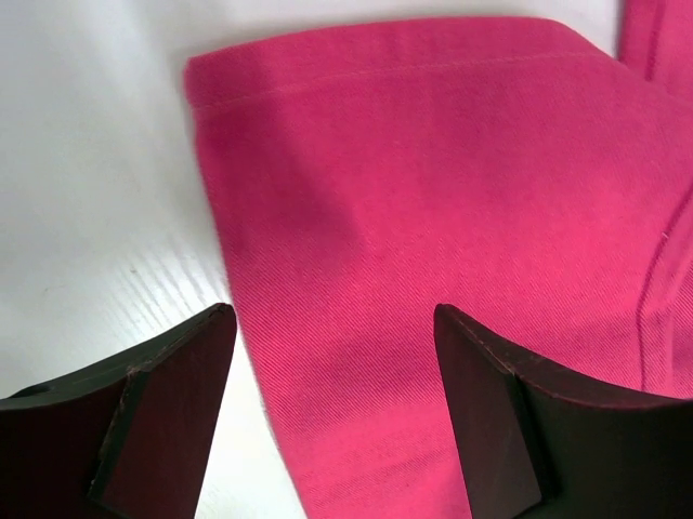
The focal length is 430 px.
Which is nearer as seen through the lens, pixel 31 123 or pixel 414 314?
pixel 31 123

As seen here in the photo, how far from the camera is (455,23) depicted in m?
0.155

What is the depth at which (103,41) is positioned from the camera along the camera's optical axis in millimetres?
136

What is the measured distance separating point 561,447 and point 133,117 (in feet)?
0.516

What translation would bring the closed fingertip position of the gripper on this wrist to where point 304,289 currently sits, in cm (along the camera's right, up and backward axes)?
(-1.3, 0.6, -3.4)

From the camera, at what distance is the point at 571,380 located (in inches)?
3.12

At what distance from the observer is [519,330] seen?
0.684ft

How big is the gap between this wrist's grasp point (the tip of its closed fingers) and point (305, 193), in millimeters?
50

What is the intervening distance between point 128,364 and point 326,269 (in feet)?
0.333

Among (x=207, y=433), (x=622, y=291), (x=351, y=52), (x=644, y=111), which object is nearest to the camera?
(x=207, y=433)

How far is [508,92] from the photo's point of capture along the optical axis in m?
0.168

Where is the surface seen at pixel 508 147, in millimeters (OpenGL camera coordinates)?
(66, 49, -177)

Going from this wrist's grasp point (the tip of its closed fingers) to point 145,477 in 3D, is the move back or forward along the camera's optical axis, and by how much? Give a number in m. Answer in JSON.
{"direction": "back", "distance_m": 0.064}

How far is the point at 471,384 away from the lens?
10.5cm

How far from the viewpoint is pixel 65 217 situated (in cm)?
15.5

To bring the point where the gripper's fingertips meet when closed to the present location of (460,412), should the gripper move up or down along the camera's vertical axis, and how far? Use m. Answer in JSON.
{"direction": "down", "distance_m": 0.024}

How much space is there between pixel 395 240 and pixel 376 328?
43mm

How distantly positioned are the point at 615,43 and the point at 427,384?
6.77 inches

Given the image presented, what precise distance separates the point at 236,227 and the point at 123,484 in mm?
106

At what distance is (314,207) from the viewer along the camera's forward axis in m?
0.171

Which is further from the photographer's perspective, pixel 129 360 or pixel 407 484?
pixel 407 484

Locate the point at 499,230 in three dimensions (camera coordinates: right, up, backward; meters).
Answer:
(0.067, 0.016, -0.190)

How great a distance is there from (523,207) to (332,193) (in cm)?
8.6

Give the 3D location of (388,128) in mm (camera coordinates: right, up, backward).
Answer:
(15, 54, -165)

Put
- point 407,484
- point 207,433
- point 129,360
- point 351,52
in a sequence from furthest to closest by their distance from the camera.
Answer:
point 407,484 > point 351,52 > point 207,433 > point 129,360

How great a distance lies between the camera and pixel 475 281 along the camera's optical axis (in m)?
0.198
